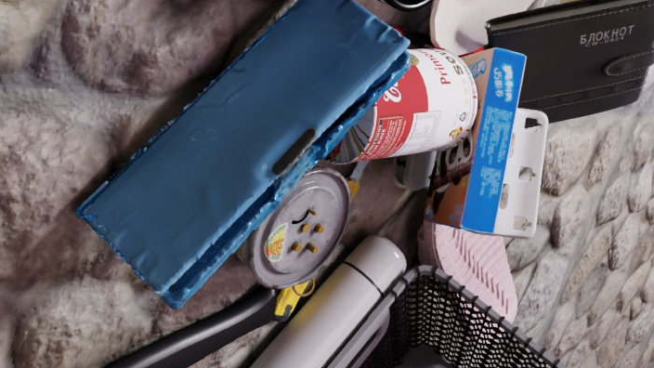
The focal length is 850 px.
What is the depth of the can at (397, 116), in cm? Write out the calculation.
Opposite edges: (434, 48), (346, 164)
Actual size across the line of sight: about 11.5 cm
Apparent size = sqrt((434 - 346)^2 + (164 - 48)^2) = 146 px
Distance = focal length * actual size / apparent size = 850 * 11.5 / 146 = 67.0 cm
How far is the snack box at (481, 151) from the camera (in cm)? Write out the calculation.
Opposite edges: (491, 48), (457, 228)
Actual size across the line of sight: about 15.7 cm
Apparent size = sqrt((491 - 457)^2 + (228 - 48)^2) = 183 px
Distance = focal length * actual size / apparent size = 850 * 15.7 / 183 = 72.9 cm
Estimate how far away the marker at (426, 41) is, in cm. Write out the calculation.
Opposite edges: (393, 28), (485, 47)
Actual size across the line of sight: about 8.4 cm
Apparent size = sqrt((485 - 393)^2 + (47 - 28)^2) = 94 px
Distance = focal length * actual size / apparent size = 850 * 8.4 / 94 = 76.0 cm
